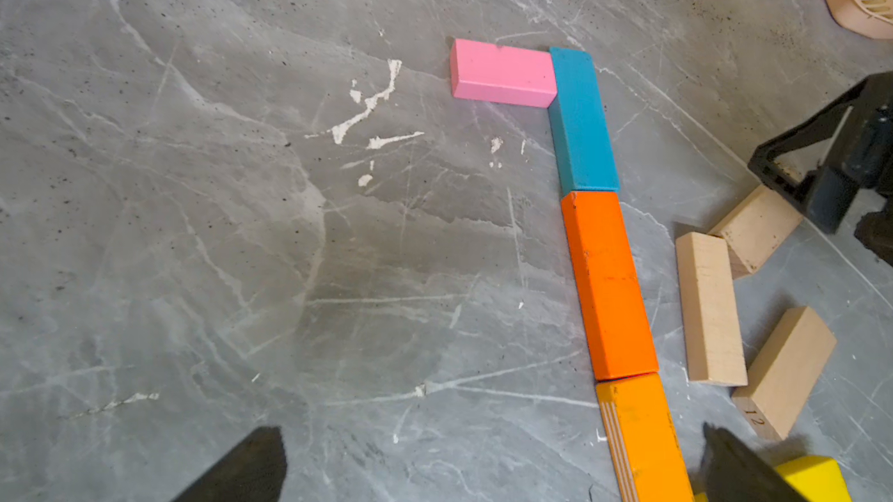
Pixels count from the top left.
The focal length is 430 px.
Input: do i go right to grab the yellow block near 824,485?
Output: yes
Input: Tell me whether the yellow block near 824,485 is above or below the gripper axis in the wrist view, and how far. (Unit: m) No need to be exact. Digits only. Positive means up.
Output: -0.12
Input: How far is the yellow block near 824,485 from me, looking through this camera in m? No need to be exact. Digits only.
Output: 0.21
